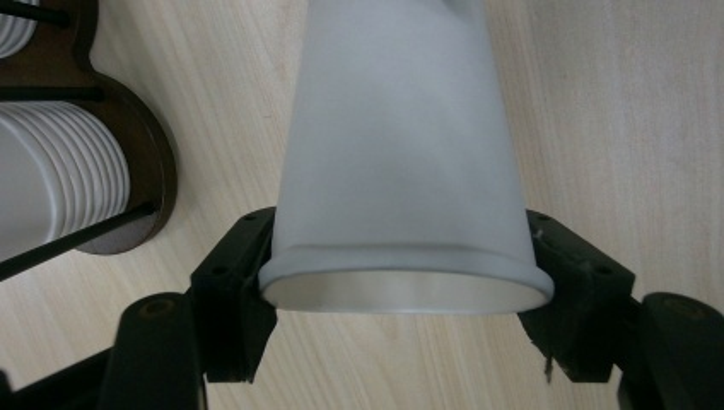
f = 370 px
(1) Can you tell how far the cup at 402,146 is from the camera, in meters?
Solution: Approx. 0.057 m
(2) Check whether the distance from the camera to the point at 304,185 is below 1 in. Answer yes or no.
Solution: No
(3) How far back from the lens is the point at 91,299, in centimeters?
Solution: Approx. 25.1 cm
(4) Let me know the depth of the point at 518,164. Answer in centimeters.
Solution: Approx. 18.0 cm
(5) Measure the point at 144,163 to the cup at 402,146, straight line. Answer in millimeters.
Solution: Approx. 191 mm
